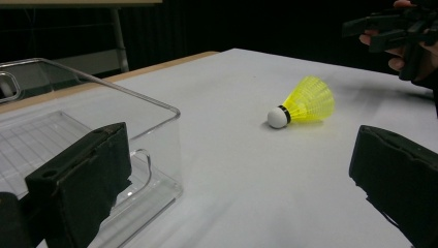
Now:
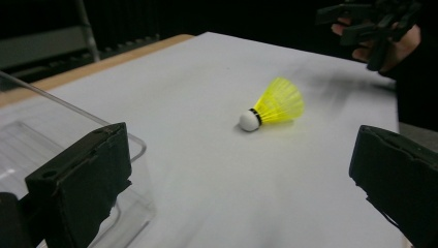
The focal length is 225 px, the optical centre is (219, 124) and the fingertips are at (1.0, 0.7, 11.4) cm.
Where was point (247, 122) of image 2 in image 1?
[275, 118]
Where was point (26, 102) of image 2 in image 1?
[72, 96]
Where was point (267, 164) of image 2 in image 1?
[296, 158]
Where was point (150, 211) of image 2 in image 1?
[177, 190]
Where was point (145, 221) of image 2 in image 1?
[171, 199]
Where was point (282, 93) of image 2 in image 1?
[311, 90]
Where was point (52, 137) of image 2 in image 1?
[88, 125]
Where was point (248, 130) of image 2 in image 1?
[276, 127]
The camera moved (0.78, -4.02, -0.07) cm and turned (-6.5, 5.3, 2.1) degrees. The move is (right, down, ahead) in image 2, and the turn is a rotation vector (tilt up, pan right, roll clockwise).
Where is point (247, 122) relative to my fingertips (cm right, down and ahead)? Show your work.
Same point in image 1: (275, 118)
Lens distortion: small
Without the rotation = (275, 118) rotated by (6.5, -5.3, -2.1) degrees = (253, 91)
Disparity in y = 91 - 122 = -31 px
Pixels from centre = 91 - 124 = -33 px
Depth = (focal length × move down - pixels from centre × move ahead) / disparity = (225 × (-4.02) - (-33) × (-0.07)) / (-31) = (-904.5 - 2.31) / (-31) = -906.81 / (-31) = 29.3 cm
Right of the camera = (x - centre x) × depth / focal length = (247 - 219) × 29.3 / 225 = 3.6 cm
Down from the camera = (y - centre y) × depth / focal length = (122 - 124) × 29.3 / 225 = -0.3 cm
Offset = (right, down, depth) - fingertips = (3.6, -0.3, 29.3) - (1.0, 0.7, 11.4) = (2.6, -1.0, 17.9) cm
Would the fingertips close on that exact spot? no
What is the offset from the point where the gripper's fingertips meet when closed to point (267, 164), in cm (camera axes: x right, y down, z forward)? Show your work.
Same point in image 1: (296, 158)
Lens distortion: small
Without the rotation = (296, 158) rotated by (6.5, -5.3, -2.1) degrees = (273, 129)
Disparity in y = 129 - 164 = -35 px
Pixels from centre = 129 - 124 = 5 px
Depth = (focal length × move down - pixels from centre × move ahead) / disparity = (225 × (-4.02) - 5 × (-0.07)) / (-35) = (-904.5 - (-0.35)) / (-35) = -904.15 / (-35) = 25.8 cm
Right of the camera = (x - centre x) × depth / focal length = (267 - 219) × 25.8 / 225 = 5.5 cm
Down from the camera = (y - centre y) × depth / focal length = (164 - 124) × 25.8 / 225 = 4.6 cm
Offset = (right, down, depth) - fingertips = (5.5, 4.6, 25.8) - (1.0, 0.7, 11.4) = (4.5, 3.9, 14.4) cm
Would the fingertips close on that exact spot? no
